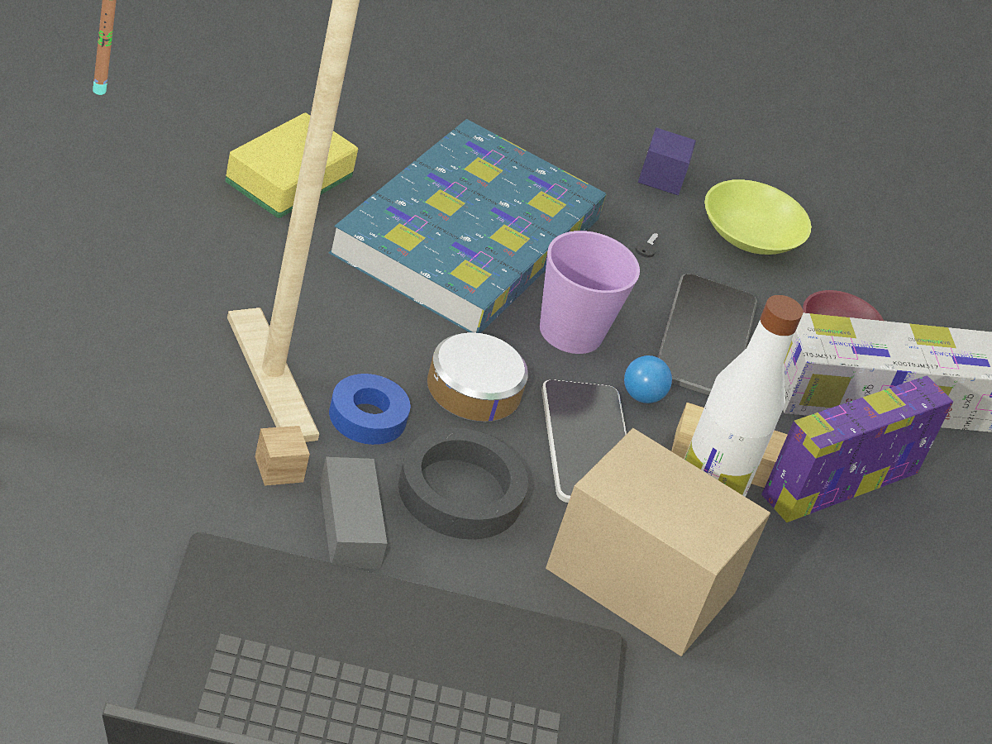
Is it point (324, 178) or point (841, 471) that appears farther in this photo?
point (324, 178)

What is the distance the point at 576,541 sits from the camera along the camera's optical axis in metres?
1.643

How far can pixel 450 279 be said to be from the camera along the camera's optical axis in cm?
187.3

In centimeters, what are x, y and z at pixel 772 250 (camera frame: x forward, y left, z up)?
(202.6, -27.3, 12.0)

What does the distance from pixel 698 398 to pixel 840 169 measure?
44.8 cm

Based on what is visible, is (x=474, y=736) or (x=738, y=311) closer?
(x=474, y=736)

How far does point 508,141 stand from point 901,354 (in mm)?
450

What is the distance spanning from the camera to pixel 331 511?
5.386 ft

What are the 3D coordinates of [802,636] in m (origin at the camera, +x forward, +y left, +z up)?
(1.687, -0.251, -0.217)

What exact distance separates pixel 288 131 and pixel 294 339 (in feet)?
0.856

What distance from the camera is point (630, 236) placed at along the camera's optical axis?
203.6cm

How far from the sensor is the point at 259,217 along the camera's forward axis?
1.933 metres

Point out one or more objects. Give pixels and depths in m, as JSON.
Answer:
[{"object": "can", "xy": [477, 377], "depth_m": 1.781}, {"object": "phone", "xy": [705, 331], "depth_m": 1.939}]

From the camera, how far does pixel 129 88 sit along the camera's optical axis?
6.679 ft

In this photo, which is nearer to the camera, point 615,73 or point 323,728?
point 323,728

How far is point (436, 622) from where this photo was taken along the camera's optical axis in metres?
1.596

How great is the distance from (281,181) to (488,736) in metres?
0.628

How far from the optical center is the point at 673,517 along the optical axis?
63.46 inches
